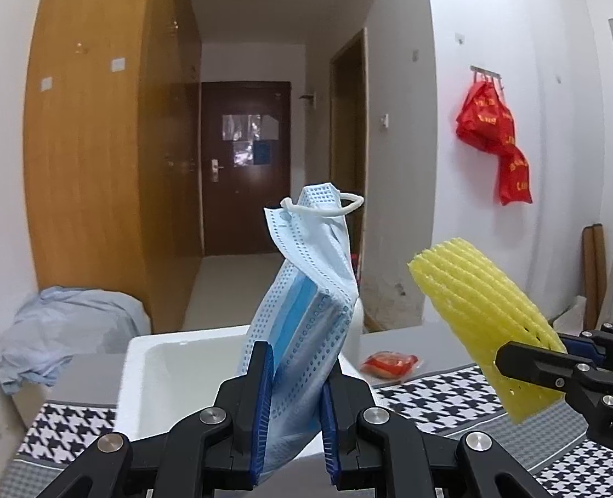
Prompt: How much further from the camera does pixel <506, 37> appear to be than pixel <541, 428>, in m? A rough figure will do.
Response: Approximately 1.0m

Prompt: How much further from the camera does pixel <300, 157> appear to be than pixel <396, 50>, in m? A rough figure will do.
Response: Approximately 2.3m

Prompt: How much further from the camera does pixel <222, 140> appear to be than pixel <298, 16>, in m? A rough figure will do.
Response: Approximately 0.9m

Prompt: From where this photo was taken, how far away is pixel <566, 303>, in m? A rough figure will do.
Response: Approximately 1.8m

Prompt: Say how far pixel <506, 37> is from pixel <300, 157>. Report lengths in m. A rough figure will do.
Response: Approximately 2.8m

Prompt: how far between pixel <541, 428> and pixel <222, 140>
Report lengths in m. A rough figure will do.
Response: Approximately 3.8m

Prompt: How far is pixel <298, 16> away from pixel <396, 50>, in m? A rough figure will do.
Response: Approximately 1.7m

